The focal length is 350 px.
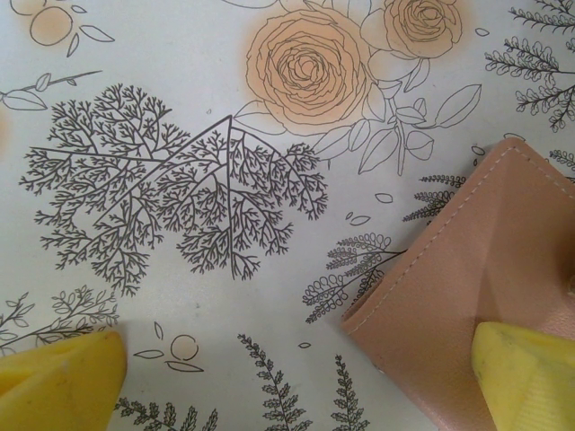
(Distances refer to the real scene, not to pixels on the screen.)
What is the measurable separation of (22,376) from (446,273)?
102 millimetres

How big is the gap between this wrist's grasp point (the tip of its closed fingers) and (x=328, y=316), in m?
0.013

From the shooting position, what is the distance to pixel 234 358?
0.321 ft

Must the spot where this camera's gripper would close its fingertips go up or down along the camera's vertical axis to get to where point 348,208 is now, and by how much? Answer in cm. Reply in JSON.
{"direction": "up", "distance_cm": 3.7}

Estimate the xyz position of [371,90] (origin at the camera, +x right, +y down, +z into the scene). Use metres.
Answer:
(0.025, -0.039, 0.109)

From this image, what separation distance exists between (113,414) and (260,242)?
0.200 feet

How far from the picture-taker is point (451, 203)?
0.097m

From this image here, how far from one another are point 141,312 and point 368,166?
0.257ft

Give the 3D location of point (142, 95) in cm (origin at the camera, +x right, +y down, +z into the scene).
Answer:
(-4.4, -3.6, 10.3)

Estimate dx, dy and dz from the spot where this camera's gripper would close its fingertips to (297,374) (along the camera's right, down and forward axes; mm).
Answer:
(0, 11, 5)

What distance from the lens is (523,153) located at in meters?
0.099

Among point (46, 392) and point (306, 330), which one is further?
point (306, 330)

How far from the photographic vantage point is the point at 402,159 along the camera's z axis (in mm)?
108

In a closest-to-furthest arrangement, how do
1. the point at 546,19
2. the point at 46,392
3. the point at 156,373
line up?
the point at 46,392, the point at 156,373, the point at 546,19

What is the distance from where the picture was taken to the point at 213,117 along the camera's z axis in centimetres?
10.4

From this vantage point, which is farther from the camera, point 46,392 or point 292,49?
point 292,49

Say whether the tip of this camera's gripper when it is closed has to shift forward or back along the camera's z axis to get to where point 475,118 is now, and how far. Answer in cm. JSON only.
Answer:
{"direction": "forward", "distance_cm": 1.7}

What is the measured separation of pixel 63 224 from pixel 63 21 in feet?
0.199

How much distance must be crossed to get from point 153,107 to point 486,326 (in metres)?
0.109

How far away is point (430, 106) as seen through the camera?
11.0 centimetres

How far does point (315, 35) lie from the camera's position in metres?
0.110

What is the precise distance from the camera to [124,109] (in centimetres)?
10.3

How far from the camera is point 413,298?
3.67 inches

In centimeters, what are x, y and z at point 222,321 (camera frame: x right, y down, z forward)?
(-1.9, 3.0, 9.9)

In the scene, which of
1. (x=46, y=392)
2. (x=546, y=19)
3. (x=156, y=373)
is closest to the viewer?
(x=46, y=392)

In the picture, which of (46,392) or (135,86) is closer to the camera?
(46,392)

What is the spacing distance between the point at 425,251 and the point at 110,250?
3.43 inches
